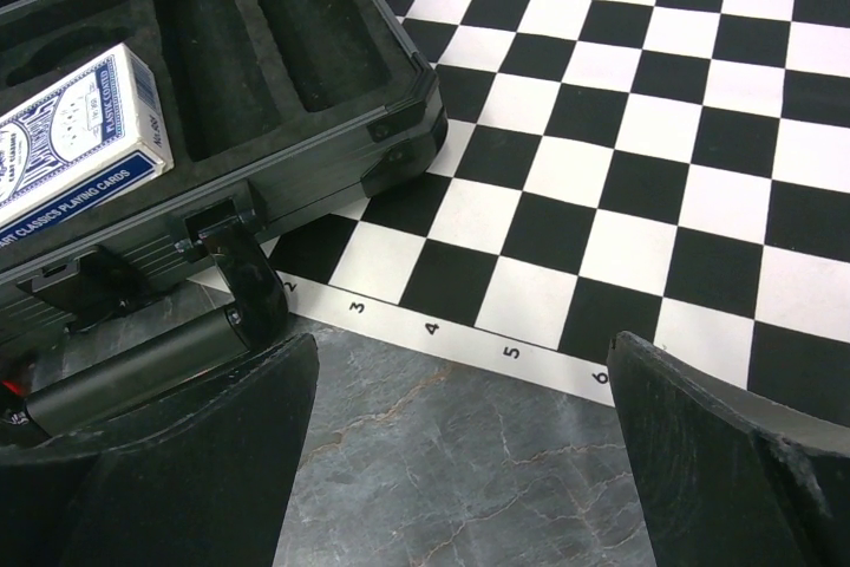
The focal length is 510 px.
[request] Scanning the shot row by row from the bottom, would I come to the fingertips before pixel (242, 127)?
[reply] Yes.
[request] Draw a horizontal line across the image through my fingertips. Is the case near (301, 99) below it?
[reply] No.
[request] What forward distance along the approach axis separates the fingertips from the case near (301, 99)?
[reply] About 4.8 in along the axis.
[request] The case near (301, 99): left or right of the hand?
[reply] Left, I think.
